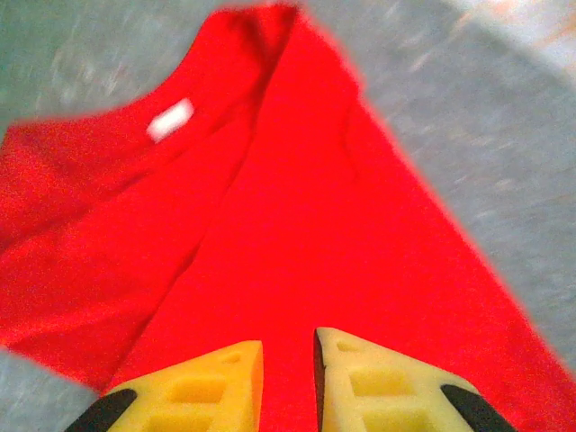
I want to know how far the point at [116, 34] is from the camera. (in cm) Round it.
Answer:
approximately 22 centimeters
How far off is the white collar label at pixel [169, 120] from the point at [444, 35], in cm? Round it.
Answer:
approximately 27 centimeters
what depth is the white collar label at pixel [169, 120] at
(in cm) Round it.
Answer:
approximately 23 centimeters
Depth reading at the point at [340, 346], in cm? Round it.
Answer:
approximately 8 centimeters
